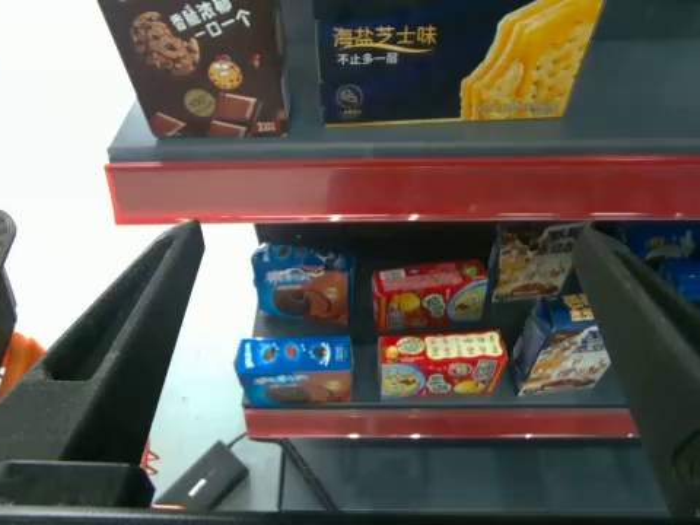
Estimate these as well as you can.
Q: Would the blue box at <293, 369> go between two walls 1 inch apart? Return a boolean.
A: False
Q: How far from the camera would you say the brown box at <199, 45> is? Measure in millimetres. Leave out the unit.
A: 241
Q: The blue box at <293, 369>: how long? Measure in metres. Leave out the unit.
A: 0.123
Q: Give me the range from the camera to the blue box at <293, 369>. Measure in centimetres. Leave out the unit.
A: 52.0
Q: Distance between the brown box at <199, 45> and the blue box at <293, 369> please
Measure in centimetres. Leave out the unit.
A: 35.6
